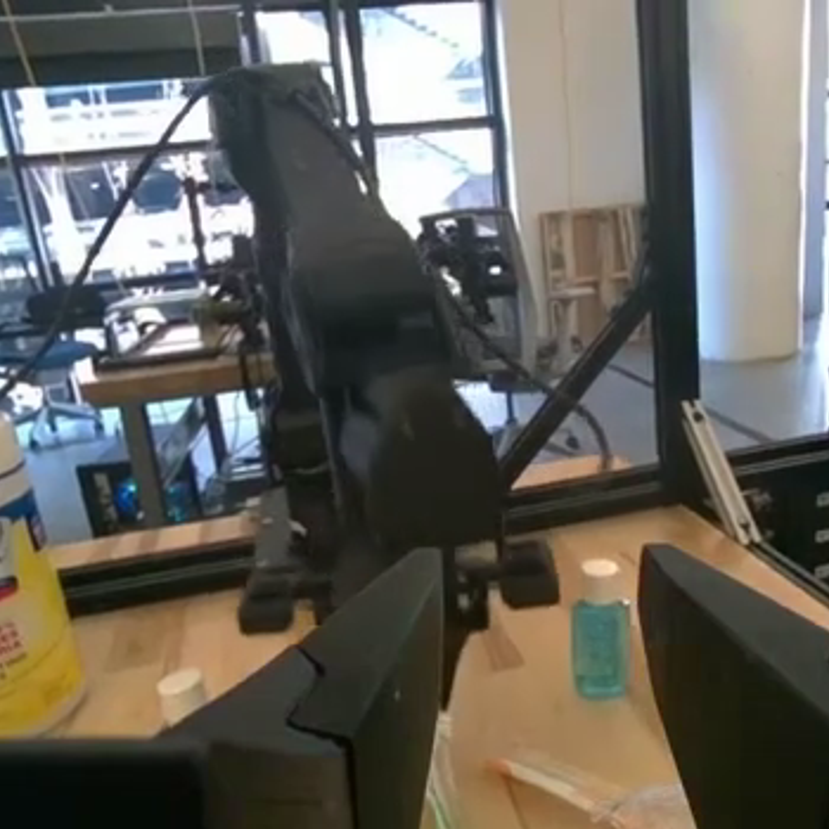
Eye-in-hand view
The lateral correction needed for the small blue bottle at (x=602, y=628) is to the right.
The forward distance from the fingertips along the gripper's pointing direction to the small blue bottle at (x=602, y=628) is 12 inches.
